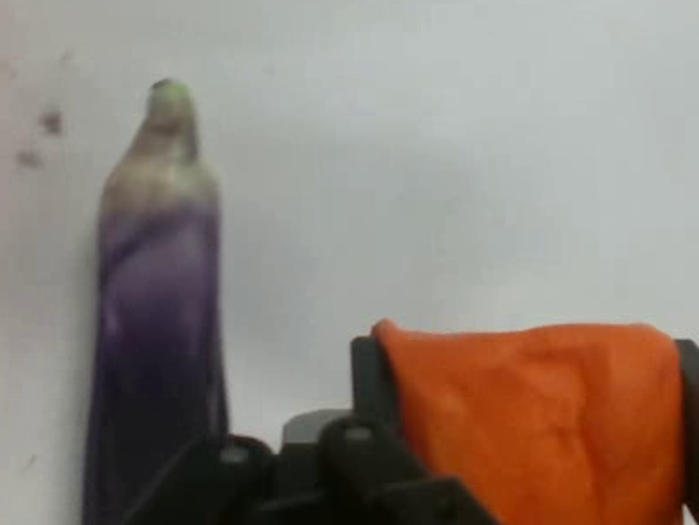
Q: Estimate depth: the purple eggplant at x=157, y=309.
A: 254 millimetres.
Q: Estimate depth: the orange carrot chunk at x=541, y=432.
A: 156 millimetres.
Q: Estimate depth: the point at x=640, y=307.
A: 280 millimetres.
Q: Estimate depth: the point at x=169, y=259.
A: 255 millimetres.
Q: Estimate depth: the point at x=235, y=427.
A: 278 millimetres.
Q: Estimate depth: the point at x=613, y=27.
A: 286 millimetres.
